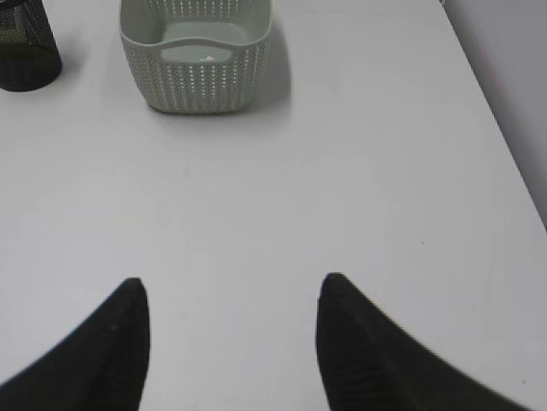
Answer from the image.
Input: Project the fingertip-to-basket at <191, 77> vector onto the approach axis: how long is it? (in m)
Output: about 0.357 m
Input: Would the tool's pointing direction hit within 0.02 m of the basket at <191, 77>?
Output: no
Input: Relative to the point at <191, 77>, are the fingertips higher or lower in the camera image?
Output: lower
